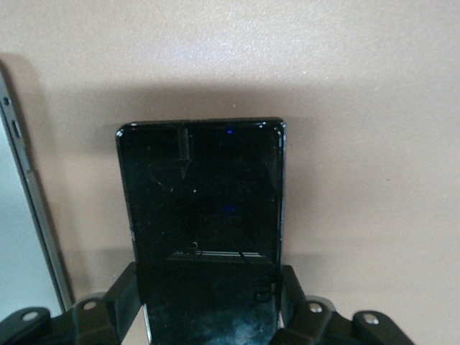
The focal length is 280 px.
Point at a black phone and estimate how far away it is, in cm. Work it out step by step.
Location: (203, 180)
Edges: (131, 231), (281, 231)
Size in the image = 281 - 131 = 150 px
Actual size: about 6.7 cm
Depth = focal length * actual size / size in the image = 280 * 6.7 / 150 = 12.5 cm
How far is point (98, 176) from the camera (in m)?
0.140
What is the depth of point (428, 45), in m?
0.117
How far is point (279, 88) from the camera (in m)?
0.124
